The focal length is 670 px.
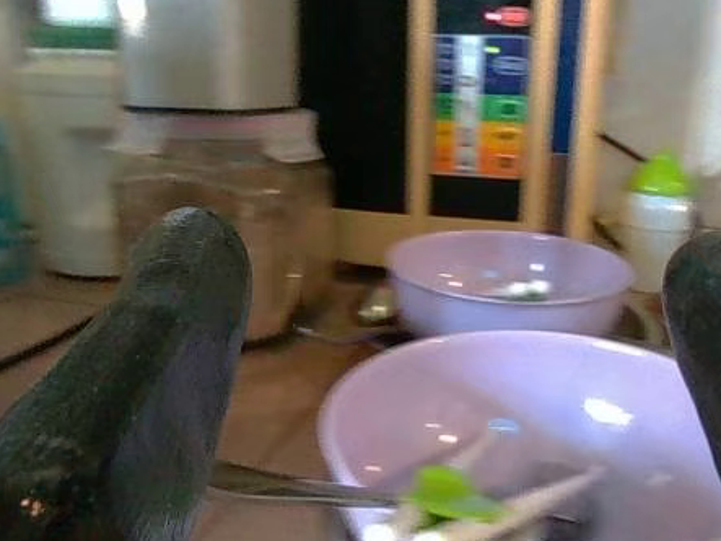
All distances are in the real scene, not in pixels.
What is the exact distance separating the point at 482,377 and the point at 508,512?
0.109 metres

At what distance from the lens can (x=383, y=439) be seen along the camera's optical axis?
233 millimetres

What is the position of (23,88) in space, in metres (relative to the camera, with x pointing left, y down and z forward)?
(0.251, -0.136, 0.507)

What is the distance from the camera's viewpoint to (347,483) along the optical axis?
194mm

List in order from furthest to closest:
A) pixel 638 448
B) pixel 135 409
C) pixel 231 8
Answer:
pixel 231 8, pixel 638 448, pixel 135 409

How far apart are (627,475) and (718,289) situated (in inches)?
7.16

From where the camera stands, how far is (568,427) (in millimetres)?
265

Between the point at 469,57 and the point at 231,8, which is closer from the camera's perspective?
the point at 231,8

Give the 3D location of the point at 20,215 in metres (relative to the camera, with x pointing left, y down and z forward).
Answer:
(0.265, -0.043, 0.534)

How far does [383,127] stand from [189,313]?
41.8cm

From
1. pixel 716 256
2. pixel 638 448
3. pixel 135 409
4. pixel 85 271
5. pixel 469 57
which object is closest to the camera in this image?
pixel 135 409

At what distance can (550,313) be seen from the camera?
1.054 ft

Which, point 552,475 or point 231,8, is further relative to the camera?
point 231,8

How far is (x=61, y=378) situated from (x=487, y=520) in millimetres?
124

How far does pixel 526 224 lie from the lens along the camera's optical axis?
465 mm

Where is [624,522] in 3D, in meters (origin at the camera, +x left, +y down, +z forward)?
(-0.093, 0.089, 0.227)

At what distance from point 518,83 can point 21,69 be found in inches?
14.53

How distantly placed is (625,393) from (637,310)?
0.150 metres

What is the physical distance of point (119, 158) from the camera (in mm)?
393

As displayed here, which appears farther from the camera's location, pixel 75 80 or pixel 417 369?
pixel 75 80

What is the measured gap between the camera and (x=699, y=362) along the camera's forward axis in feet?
0.285

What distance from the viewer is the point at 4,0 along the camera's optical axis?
622 mm

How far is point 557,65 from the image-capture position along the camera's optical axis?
0.430 metres
